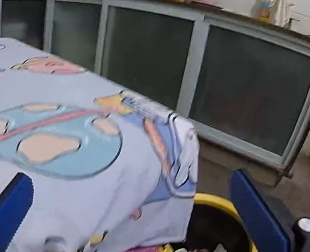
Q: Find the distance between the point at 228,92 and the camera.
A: I'd say 1137mm.
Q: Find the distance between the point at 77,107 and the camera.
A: I'd say 356mm.
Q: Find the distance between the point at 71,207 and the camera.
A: I'd say 208mm.
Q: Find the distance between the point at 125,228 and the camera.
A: I'd say 326mm.
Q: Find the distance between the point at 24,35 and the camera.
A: I'd say 1481mm.
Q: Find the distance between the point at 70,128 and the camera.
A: I'd say 296mm.
